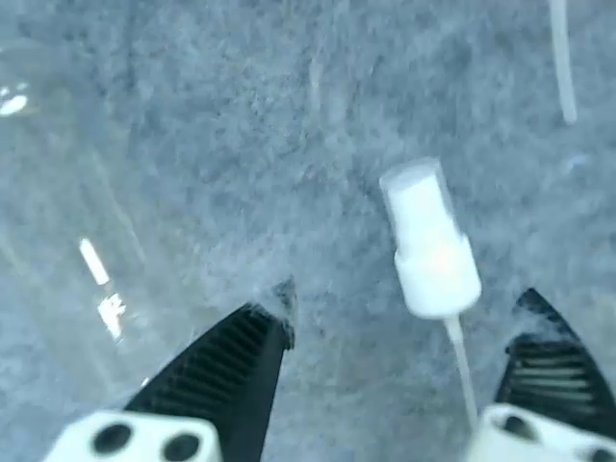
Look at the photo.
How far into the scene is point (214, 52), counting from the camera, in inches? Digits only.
4.7

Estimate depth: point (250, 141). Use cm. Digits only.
13.0

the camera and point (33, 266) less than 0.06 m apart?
no

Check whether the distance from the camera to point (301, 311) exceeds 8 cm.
yes

